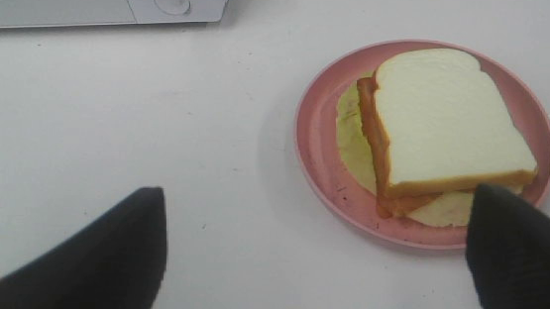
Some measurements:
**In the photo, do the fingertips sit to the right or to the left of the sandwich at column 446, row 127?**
left

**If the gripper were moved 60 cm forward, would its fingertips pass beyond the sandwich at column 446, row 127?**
yes

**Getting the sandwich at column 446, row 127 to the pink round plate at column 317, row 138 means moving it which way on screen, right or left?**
left

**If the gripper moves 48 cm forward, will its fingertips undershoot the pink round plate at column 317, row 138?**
no

